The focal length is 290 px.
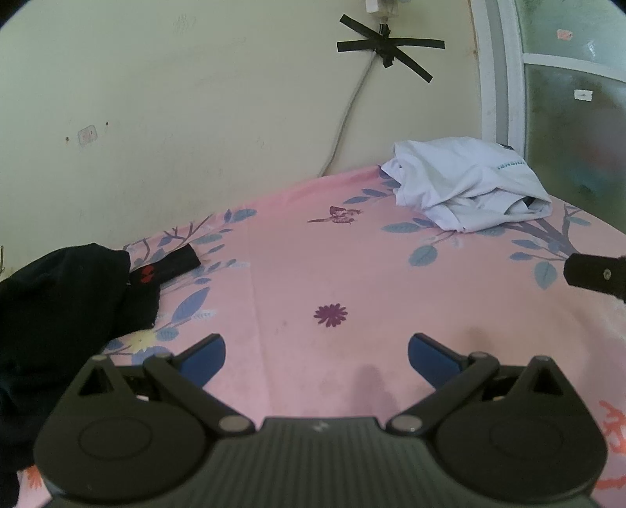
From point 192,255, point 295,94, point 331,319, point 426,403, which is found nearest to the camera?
point 426,403

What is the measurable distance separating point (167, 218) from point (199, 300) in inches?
9.81

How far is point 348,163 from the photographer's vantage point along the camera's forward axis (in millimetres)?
515

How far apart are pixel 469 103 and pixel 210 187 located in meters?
0.58

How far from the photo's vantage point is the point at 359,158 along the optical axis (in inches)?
20.31

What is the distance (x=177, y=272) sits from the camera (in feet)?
1.12

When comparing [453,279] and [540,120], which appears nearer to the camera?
[453,279]

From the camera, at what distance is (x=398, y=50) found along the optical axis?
41.9cm

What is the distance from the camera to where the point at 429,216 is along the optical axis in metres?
0.34

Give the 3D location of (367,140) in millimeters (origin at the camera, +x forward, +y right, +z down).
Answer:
(503, 89, -239)

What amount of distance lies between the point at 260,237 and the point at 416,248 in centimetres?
21.0

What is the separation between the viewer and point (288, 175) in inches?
19.39

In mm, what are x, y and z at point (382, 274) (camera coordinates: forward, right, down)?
(278, 61, 6)

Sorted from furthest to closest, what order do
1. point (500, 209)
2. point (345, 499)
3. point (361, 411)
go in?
1. point (500, 209)
2. point (361, 411)
3. point (345, 499)

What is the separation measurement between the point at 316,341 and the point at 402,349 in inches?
2.62

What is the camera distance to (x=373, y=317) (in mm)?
233

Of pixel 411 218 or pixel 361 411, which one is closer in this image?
pixel 361 411

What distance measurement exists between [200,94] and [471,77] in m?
0.57

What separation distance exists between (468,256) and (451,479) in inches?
10.90

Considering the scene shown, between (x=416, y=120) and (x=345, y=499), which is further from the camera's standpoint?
(x=416, y=120)

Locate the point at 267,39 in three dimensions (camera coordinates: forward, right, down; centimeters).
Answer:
(35.6, -8.5, -37.0)

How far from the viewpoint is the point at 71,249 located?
0.27 meters

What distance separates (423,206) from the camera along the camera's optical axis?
0.34 meters
